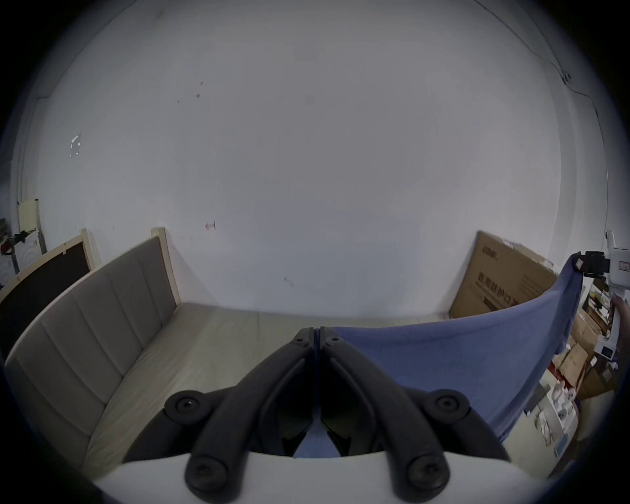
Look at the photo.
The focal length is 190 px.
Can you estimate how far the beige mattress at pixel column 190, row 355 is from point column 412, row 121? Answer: ~121.7 centimeters
